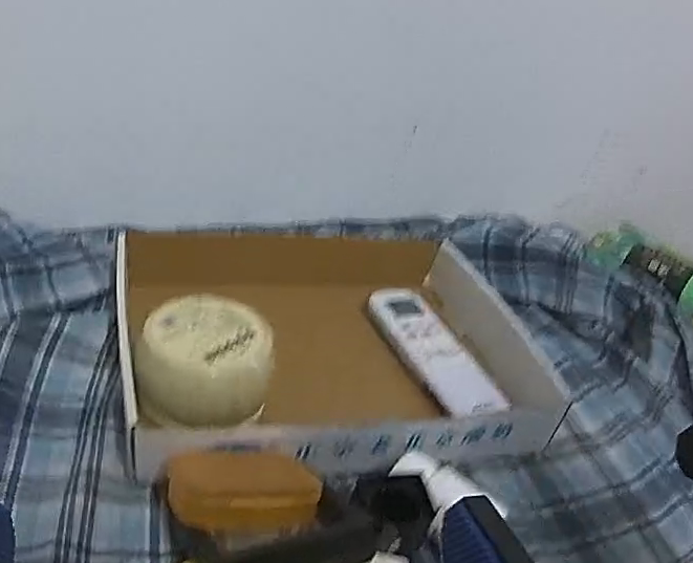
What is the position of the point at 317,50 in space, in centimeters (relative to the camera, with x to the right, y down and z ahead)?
(-1.8, -18.1, 48.4)

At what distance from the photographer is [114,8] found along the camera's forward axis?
1.329 ft

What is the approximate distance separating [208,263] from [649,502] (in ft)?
1.067

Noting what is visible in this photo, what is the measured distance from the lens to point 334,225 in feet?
1.854

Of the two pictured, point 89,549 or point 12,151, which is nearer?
point 89,549

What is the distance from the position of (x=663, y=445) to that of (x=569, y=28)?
1.263ft

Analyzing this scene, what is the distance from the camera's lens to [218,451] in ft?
0.896

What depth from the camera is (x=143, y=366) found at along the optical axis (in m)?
0.298

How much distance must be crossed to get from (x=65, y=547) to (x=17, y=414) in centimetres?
9.5

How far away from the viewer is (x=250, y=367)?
302 millimetres

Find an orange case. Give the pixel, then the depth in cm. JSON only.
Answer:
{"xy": [245, 493], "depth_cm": 23.9}

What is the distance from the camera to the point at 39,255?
38.9 cm

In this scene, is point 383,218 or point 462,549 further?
point 383,218

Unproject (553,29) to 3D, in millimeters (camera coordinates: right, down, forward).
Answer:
(202, -236, 556)

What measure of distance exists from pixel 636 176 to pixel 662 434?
15.73 inches

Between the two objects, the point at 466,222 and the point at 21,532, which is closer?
the point at 21,532

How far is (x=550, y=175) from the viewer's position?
0.648m

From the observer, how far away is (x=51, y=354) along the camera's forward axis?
1.122 ft
